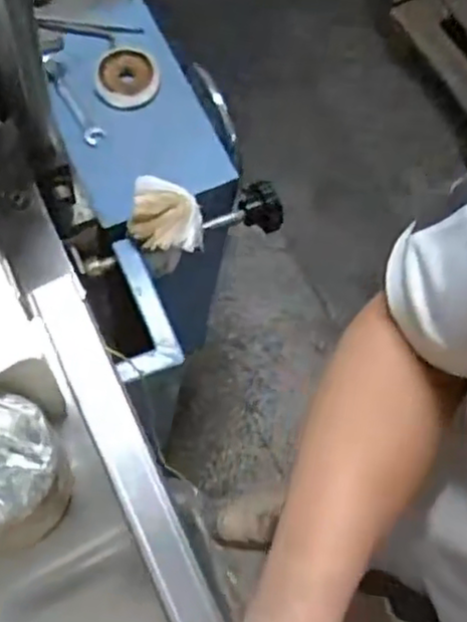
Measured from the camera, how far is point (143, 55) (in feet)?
2.690

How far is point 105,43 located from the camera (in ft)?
2.689

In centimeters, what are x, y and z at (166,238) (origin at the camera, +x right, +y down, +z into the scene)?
(-7.3, -7.5, 73.2)

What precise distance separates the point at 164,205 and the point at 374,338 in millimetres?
371

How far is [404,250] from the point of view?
38.9 cm

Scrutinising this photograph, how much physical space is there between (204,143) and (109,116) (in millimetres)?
112

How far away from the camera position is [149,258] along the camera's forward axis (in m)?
0.733

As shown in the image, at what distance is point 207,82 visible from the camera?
0.919 metres

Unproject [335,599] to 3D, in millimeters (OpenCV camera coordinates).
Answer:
(48, 139, 336)

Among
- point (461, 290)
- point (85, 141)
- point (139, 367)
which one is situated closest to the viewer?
point (461, 290)

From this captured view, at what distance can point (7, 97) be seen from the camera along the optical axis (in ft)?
1.949

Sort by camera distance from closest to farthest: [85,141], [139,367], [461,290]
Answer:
[461,290]
[139,367]
[85,141]

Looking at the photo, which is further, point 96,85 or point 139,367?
point 96,85

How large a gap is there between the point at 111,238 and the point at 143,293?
7.0 cm

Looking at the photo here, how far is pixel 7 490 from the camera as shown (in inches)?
15.88

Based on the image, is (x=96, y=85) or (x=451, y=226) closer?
(x=451, y=226)

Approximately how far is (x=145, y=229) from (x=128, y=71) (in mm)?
208

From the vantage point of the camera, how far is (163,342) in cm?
72.2

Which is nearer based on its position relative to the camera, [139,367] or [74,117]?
[139,367]

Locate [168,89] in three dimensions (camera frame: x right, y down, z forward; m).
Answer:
(-0.079, -0.256, 0.823)

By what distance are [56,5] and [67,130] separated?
160 millimetres

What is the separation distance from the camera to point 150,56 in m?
0.822

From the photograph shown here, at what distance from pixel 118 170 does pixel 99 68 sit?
0.126 metres
